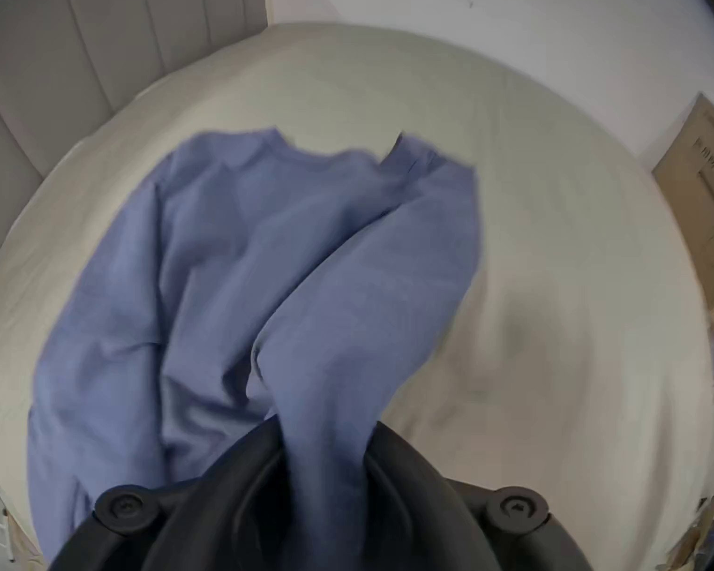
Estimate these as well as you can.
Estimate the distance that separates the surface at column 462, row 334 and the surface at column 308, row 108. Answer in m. About 0.280 metres.
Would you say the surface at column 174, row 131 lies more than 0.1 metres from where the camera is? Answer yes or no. Yes.
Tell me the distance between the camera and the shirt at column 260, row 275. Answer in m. About 0.153 metres.
